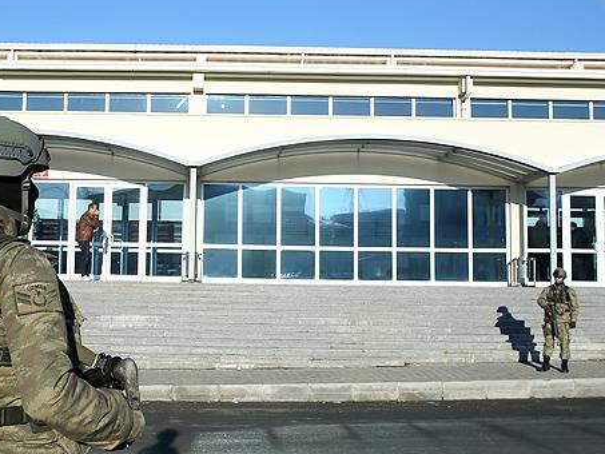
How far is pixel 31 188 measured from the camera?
262 centimetres

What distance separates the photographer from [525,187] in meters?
21.2

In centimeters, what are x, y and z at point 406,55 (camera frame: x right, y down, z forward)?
(377, -621, 2841)

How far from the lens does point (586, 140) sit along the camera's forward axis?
2175cm

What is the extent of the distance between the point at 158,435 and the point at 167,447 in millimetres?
696

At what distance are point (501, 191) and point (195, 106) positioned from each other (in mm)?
9851

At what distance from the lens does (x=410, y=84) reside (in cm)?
2527

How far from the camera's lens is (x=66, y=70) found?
24.6 m

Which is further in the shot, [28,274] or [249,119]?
[249,119]

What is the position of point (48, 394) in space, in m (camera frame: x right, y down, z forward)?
(-0.69, 0.45, 2.08)

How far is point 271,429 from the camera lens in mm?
8975

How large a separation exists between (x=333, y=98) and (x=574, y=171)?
7972 millimetres

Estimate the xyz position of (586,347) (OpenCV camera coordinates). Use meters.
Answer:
(5.49, 2.34, 15.10)

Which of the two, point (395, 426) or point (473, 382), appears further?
point (473, 382)

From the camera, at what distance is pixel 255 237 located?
20711 millimetres

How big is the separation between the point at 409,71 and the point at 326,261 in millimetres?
7494

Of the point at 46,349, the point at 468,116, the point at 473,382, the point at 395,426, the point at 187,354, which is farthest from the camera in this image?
the point at 468,116

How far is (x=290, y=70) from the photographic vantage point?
24.6 metres

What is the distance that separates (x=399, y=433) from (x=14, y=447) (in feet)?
22.8

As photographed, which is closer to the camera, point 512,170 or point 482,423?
point 482,423

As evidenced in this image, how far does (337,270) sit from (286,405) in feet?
32.6

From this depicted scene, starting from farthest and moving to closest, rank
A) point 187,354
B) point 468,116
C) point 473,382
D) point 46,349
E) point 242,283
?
point 468,116 → point 242,283 → point 187,354 → point 473,382 → point 46,349

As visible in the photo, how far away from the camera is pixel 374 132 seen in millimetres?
19743
